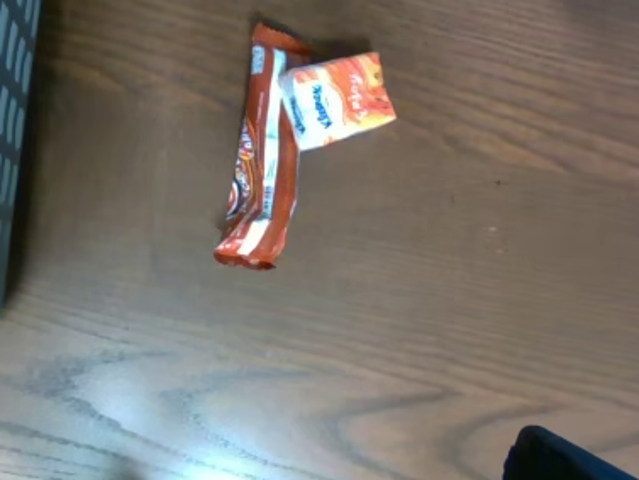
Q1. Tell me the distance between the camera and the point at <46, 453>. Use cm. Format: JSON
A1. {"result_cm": 36.9}

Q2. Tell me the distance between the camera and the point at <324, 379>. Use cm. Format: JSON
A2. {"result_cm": 41.3}

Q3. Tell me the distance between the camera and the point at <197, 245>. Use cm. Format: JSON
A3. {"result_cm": 39.7}

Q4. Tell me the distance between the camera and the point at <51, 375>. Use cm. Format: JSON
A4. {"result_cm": 37.2}

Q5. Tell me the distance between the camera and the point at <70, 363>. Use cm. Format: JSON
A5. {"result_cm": 37.5}

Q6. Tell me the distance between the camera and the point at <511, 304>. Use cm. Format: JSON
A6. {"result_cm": 44.5}

